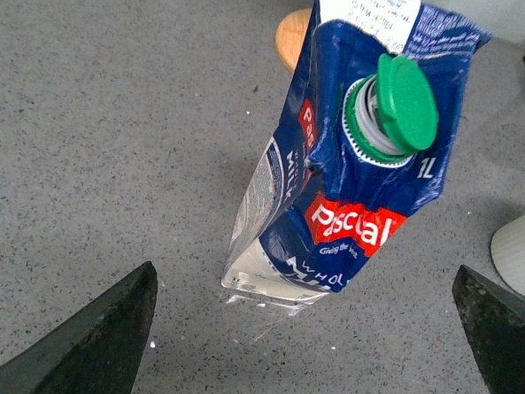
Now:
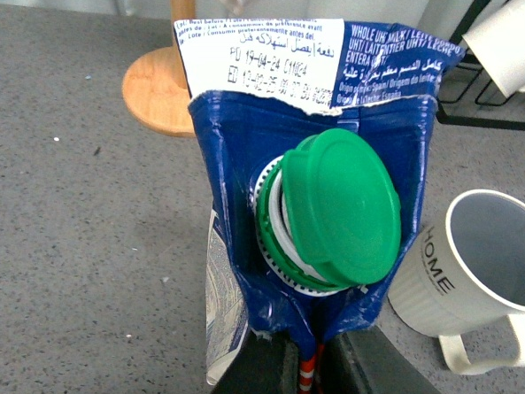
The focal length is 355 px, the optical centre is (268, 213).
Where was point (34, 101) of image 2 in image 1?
[202, 36]
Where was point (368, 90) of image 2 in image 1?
moved
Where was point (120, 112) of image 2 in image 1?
[273, 59]
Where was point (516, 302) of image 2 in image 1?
out of view
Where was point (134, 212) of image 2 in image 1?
hidden
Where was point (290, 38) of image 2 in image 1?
moved
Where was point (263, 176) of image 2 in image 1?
moved
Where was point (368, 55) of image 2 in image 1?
moved
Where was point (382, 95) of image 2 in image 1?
moved
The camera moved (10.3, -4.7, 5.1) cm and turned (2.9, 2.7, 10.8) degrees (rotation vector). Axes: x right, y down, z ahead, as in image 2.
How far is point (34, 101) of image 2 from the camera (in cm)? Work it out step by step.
Match in image 1: (202, 36)
Lens distortion: small
Without the rotation = (202, 36) rotated by (-2.9, -2.7, -10.8) degrees = (156, 73)
Parallax in x = 156 - 34 = 122 px
Pixels from centre = 156 - 268 = -112 px
Depth = (focal length · move right - pixels from centre · move ahead) / parallax = (355 · 10.3 - (-112) · 5.1) / 122 = (3656.5 - (-571.2)) / 122 = 4227.7 / 122 = 34.7 cm
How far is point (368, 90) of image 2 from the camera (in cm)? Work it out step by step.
Match in image 1: it moved, so can't triangulate
Depth ≈ 8.6 cm
